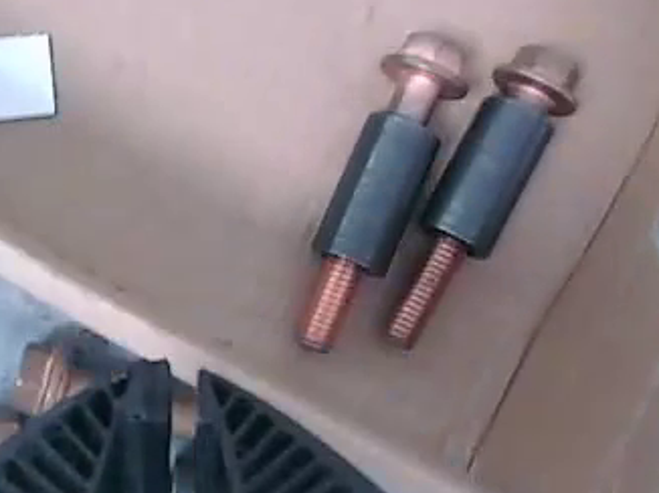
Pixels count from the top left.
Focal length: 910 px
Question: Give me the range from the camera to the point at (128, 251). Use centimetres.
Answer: Roughly 20.5 centimetres.

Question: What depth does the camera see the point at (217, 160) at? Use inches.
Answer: That's 8.2 inches.

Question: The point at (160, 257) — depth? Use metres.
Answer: About 0.206 metres.

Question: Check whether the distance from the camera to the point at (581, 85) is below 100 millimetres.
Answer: No.

